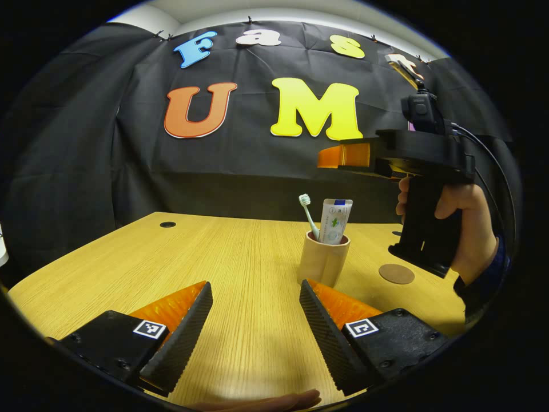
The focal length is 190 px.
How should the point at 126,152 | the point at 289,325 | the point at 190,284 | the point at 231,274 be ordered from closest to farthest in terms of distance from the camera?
the point at 289,325 < the point at 190,284 < the point at 231,274 < the point at 126,152

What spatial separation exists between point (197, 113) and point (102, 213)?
58.4cm

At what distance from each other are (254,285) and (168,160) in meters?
0.576

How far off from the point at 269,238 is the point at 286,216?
18.9cm

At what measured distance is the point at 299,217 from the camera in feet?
2.122

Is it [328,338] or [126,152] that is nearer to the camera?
[328,338]

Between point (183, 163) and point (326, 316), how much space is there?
2.136 feet

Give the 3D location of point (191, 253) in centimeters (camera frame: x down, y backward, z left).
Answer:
(11.2, -33.7, 16.9)

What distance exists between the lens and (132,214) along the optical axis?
590mm

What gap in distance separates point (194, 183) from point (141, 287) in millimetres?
471

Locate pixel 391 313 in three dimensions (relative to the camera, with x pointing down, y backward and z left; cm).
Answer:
(6.7, -7.0, -6.9)

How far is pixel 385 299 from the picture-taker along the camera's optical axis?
0.730 ft

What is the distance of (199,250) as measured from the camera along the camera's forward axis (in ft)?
1.163

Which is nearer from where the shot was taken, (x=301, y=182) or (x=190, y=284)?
(x=190, y=284)

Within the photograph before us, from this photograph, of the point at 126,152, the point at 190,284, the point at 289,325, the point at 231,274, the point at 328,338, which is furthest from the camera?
the point at 126,152

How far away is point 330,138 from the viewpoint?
1.900ft

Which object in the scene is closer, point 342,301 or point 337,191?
point 342,301

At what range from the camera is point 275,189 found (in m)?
0.615

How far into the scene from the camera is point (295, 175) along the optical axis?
603 millimetres

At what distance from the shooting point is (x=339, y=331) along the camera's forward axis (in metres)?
0.069

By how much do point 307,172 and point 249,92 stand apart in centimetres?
40.1

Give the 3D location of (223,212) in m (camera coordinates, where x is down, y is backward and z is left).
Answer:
(0.024, -0.629, 0.181)

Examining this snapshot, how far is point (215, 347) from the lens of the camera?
5.07 inches
